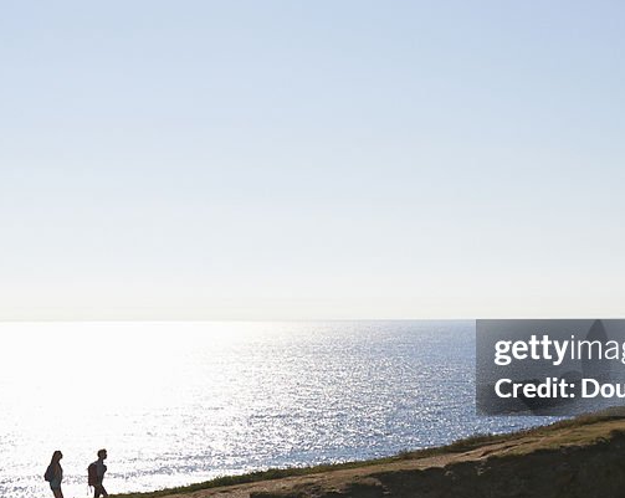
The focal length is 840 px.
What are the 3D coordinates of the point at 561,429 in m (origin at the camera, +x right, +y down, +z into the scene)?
(12.21, 8.82, 41.33)

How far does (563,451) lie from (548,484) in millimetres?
1816

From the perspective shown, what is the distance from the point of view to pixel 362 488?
3399 cm

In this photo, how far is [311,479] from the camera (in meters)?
36.2

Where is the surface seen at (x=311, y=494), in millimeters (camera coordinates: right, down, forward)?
(-1, 9677, 33904)

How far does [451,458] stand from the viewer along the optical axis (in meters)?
37.1

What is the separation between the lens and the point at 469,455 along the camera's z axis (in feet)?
123

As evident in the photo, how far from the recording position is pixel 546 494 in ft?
110

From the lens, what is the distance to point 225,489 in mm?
36808

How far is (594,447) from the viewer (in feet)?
115

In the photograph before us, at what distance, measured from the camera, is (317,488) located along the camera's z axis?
34.5m

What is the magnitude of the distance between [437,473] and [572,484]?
5.31 metres

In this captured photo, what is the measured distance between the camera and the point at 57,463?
3192 centimetres

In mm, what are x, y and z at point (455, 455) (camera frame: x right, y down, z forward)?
(6571, 9403, 38841)
